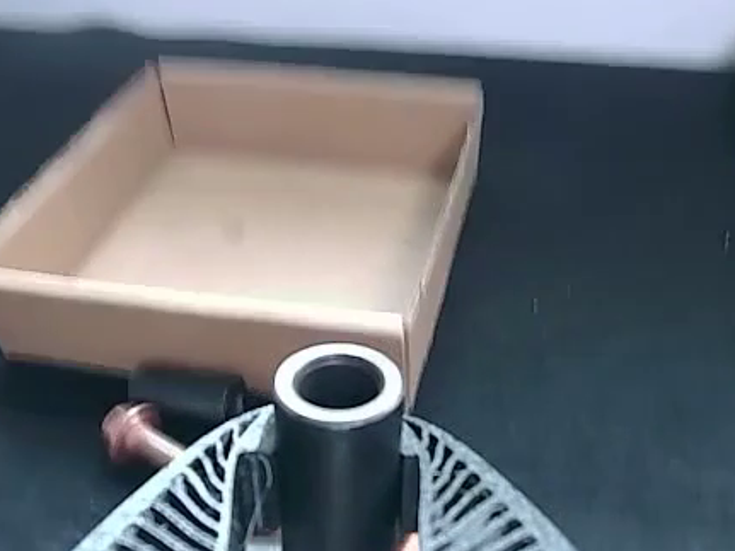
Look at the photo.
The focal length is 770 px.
Operator: Can you tell if the point at <452, 79> is closer to the camera than the upright black cylindrical sleeve @ <338, 468>?
Robot: no
Operator: Can you tell if the point at <103, 261> is closer to the camera than the point at <7, 92>?
Robot: yes
Operator: Can you tell if the point at <570, 5> is closer to the camera than the point at <471, 374>?
Robot: no
Operator: I'd like the distance from the camera to the point at <686, 212>.
Robot: 34.1 centimeters
Operator: Find out if the point at <500, 313> is farther than 20 centimeters from the camera
Robot: yes
